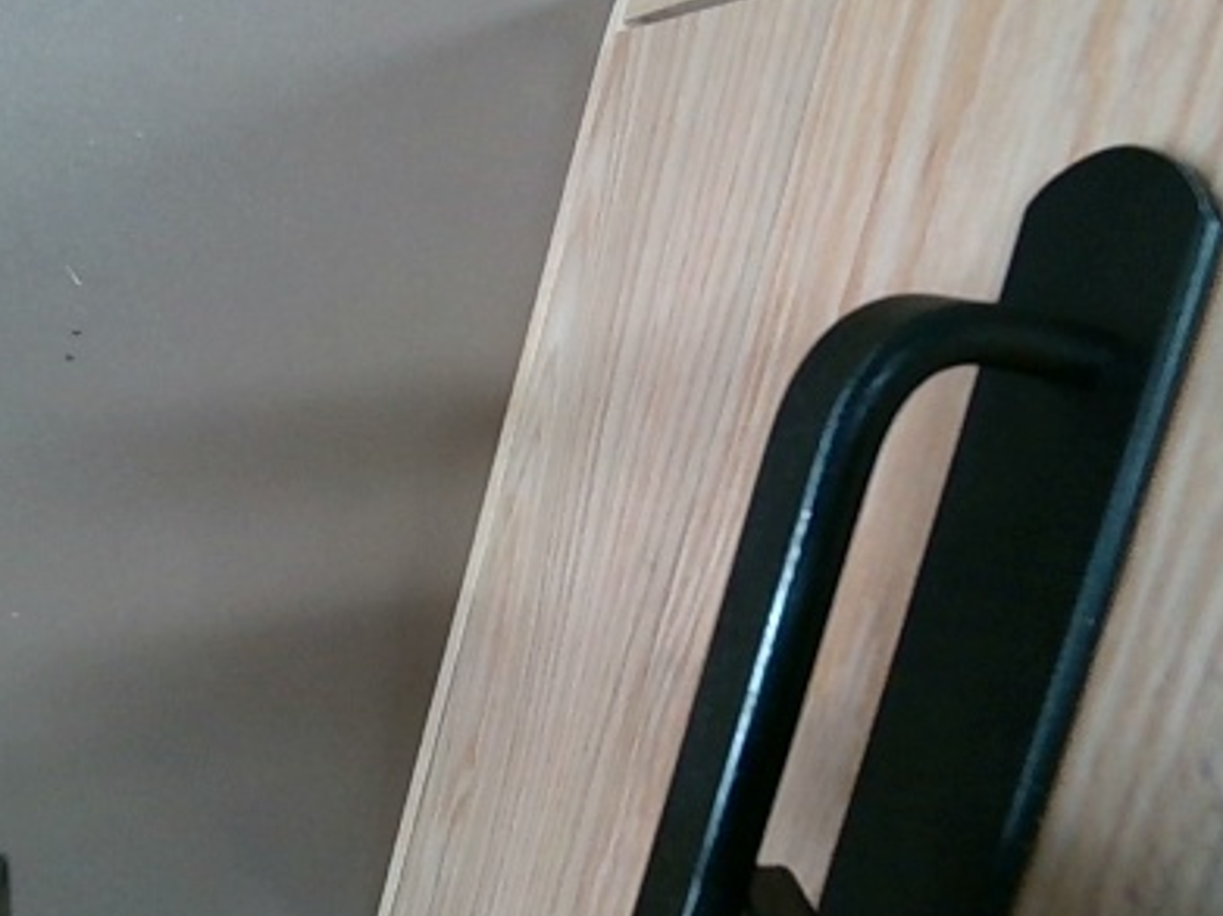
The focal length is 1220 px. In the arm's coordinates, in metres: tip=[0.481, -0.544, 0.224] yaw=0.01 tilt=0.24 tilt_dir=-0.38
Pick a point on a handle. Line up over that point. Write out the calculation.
Handle: pixel (1080, 348)
Spot straight below the gripper: (243, 424)
Gap right in the picture ~ 0.084 m
Gap up in the picture ~ 0.065 m
Picture right, in the arm's axes = (cos(yaw), sin(yaw)) = (cos(0.01), sin(0.01)) = (1.000, 0.010)
Picture up, in the arm's axes = (-sin(yaw), cos(yaw)) = (-0.010, 1.000)
Move = gap right * picture right + gap up * picture up = 0.084 * (1.000, 0.010) + 0.065 * (-0.010, 1.000) = (0.083, 0.066) m
Goal = tip + move = (0.481, -0.544) + (0.083, 0.066) = (0.564, -0.478) m
Distance to move = sqrt(0.083**2 + 0.066**2) = 0.106 m
Lined up already (within 0.02 m)? 0.106 >= 0.02, so no
